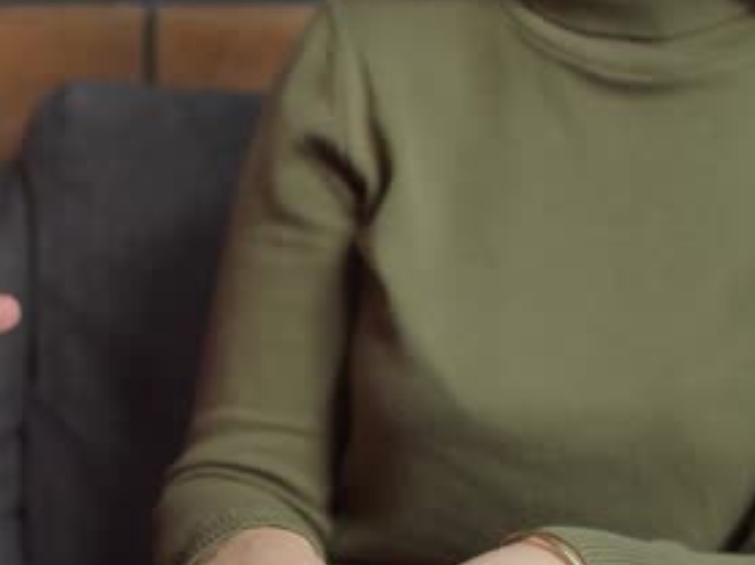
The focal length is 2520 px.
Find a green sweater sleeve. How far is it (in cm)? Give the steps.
Location: (275, 321)
Edges: (199, 560), (329, 6)
Apparent size = sqrt((329 - 199)^2 + (560 - 6)^2) = 569 px
Real size: about 34.8 cm
Distance from the camera = focal length * real size / apparent size = 2520 * 34.8 / 569 = 154.1 cm
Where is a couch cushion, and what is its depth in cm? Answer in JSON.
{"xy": [115, 335], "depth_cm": 184.9}
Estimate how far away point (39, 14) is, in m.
1.954
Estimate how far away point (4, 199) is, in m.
1.900
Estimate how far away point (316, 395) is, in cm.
154.4
